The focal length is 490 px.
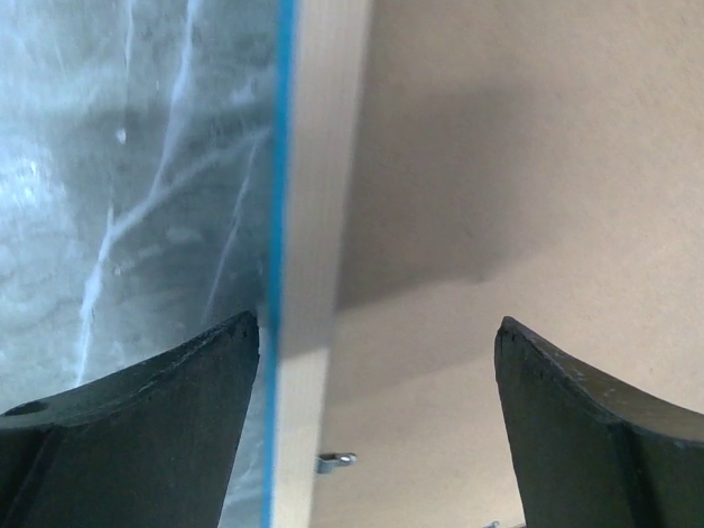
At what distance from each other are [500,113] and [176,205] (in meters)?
0.093

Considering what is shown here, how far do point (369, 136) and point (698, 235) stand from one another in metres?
0.164

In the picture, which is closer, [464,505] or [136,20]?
[136,20]

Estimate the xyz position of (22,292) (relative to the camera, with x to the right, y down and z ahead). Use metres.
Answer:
(-0.083, 0.007, 0.129)

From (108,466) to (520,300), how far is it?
0.151 metres

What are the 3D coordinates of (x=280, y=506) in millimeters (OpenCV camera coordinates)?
(-30, 104, 209)

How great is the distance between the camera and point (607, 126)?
15.1 centimetres

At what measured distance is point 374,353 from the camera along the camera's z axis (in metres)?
0.177

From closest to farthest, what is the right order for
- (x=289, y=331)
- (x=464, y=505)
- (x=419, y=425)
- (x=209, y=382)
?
(x=209, y=382)
(x=289, y=331)
(x=419, y=425)
(x=464, y=505)

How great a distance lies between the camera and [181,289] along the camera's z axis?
0.142 m

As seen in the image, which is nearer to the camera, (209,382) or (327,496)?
(209,382)

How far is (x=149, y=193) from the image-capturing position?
4.93 inches

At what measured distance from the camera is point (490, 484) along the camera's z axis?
0.265 m

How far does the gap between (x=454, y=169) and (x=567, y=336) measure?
11.0 cm

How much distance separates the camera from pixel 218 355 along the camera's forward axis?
11.8 centimetres

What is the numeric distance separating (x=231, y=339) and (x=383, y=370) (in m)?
0.075

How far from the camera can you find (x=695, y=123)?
0.163 meters

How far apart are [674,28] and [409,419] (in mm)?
172

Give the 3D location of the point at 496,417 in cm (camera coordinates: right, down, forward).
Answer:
(7.0, 7.4, 22.7)

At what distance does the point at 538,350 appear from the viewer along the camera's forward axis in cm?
10.7

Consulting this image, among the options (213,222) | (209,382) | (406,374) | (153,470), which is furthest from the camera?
(406,374)

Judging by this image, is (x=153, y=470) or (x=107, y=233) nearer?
(x=153, y=470)

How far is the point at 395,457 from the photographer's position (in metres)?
0.219
